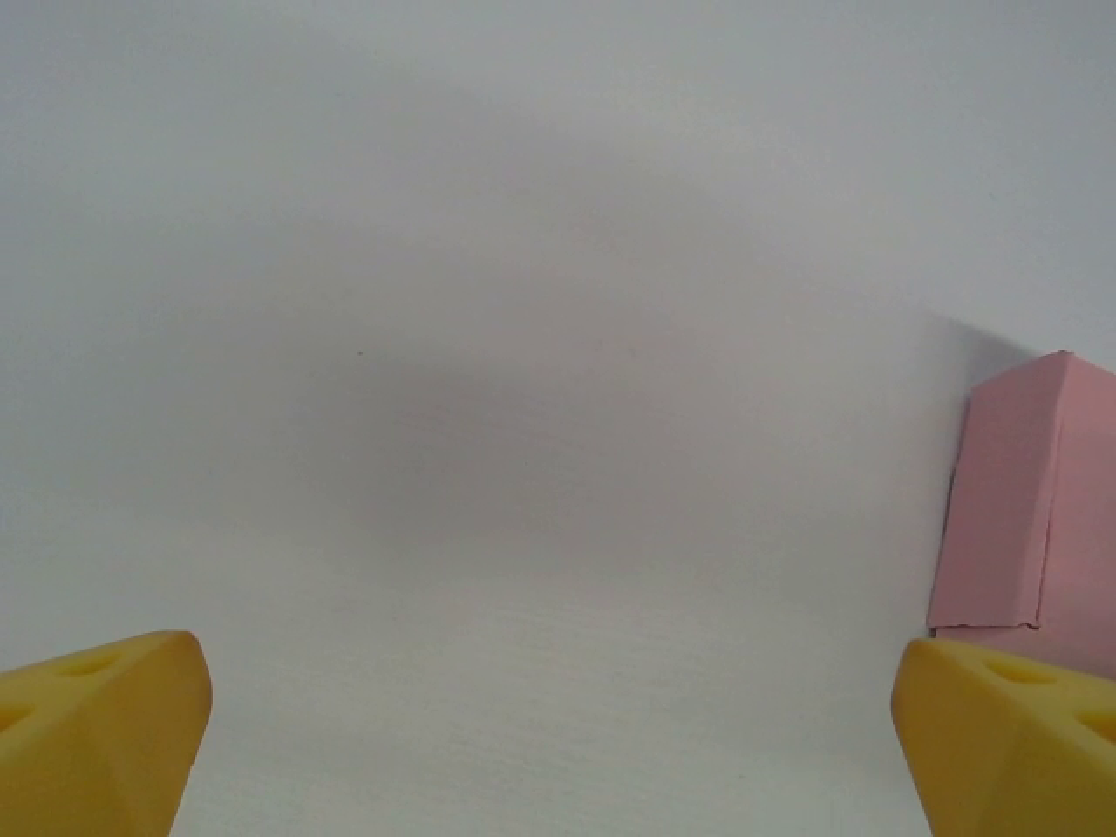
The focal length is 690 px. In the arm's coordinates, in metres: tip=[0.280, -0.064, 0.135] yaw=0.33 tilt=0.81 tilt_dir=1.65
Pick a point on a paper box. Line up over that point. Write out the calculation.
Paper box: at (1024, 585)
Going straight down, the gripper lands at: (459, 656)
Gap right in the image: about 0.173 m
Gap up in the image: about 0.022 m
Image right, in the arm's axes = (cos(yaw), sin(yaw)) = (cos(0.33), sin(0.33)) = (0.946, 0.324)
Image up, in the arm's axes = (-sin(yaw), cos(yaw)) = (-0.324, 0.946)
Move = gap right * image right + gap up * image up = 0.173 * (0.946, 0.324) + 0.022 * (-0.324, 0.946) = (0.157, 0.077) m
Target = tip + move = (0.280, -0.064) + (0.157, 0.077) = (0.437, 0.013) m
Distance to move = sqrt(0.157^2 + 0.077^2) = 0.175 m
Lined up already (within 0.02 m)? 0.175 >= 0.02, so no
